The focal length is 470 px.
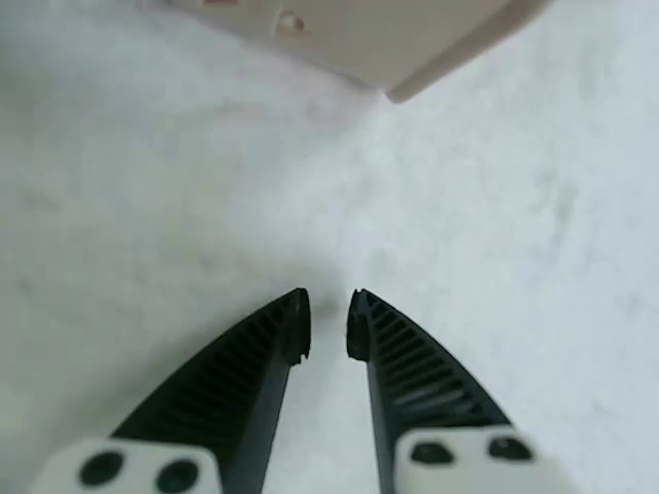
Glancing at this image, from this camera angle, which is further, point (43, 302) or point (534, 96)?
point (534, 96)

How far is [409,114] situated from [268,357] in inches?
3.51

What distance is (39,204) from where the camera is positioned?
0.118 m

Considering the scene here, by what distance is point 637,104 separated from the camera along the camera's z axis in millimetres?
179

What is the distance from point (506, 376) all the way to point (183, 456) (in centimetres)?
12.9

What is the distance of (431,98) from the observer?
150mm

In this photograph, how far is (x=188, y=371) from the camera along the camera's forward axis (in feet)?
0.319

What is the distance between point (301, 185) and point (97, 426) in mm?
86

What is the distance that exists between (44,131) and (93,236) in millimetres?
28

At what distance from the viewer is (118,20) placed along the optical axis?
0.121m

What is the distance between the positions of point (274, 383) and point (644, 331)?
0.532ft

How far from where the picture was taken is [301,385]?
143mm

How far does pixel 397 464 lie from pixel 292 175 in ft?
0.280

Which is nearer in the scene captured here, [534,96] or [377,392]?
[377,392]

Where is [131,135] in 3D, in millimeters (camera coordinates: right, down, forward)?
(-51, -28, 123)

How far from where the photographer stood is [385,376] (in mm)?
99

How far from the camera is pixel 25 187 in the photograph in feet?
0.383

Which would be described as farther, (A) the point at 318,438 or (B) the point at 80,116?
(A) the point at 318,438

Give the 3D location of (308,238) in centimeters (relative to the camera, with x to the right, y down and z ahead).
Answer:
(-0.5, -0.1, 14.0)

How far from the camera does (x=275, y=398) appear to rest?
10.5 centimetres

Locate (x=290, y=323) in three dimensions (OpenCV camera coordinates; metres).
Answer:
(-0.008, 0.020, 0.114)

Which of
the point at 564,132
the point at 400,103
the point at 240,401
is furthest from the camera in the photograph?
the point at 564,132

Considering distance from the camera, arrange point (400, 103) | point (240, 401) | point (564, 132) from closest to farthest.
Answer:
1. point (240, 401)
2. point (400, 103)
3. point (564, 132)
